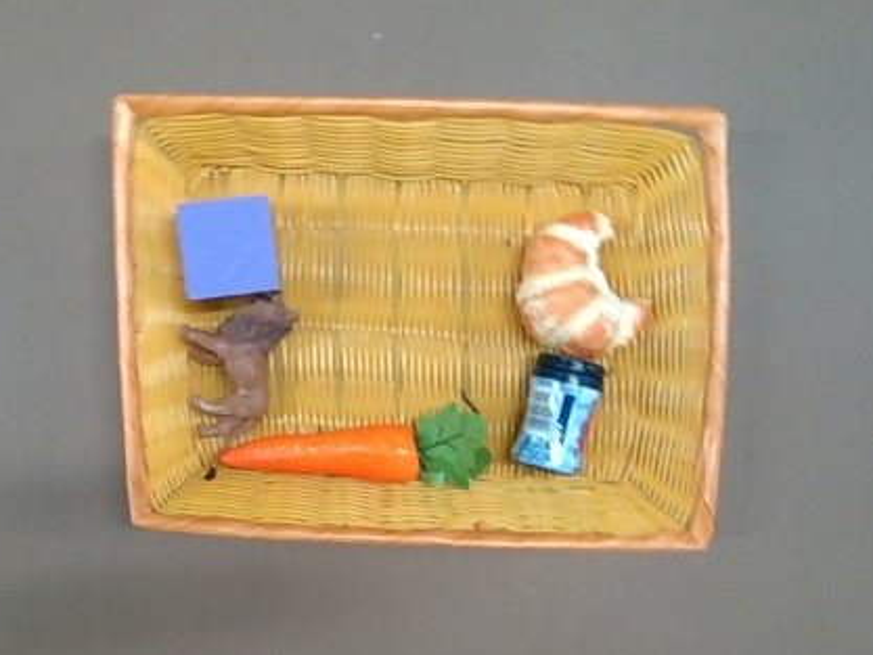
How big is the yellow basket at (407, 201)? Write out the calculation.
Actual size ≈ 39.5 cm
Edge pixels: (120, 317), (727, 328)
Size in pixels = √((727 − 120)² + (328 − 317)²) = 607 px
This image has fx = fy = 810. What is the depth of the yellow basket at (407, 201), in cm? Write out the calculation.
Depth = focal length × actual size / size in pixels = 810 × 39.5 / 607 = 52.7 cm
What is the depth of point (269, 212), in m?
0.515
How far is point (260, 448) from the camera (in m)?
0.580
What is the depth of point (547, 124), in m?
0.511
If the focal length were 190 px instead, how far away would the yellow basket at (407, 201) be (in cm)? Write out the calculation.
Depth = focal length × actual size / size in pixels = 190 × 39.5 / 607 = 12.4 cm
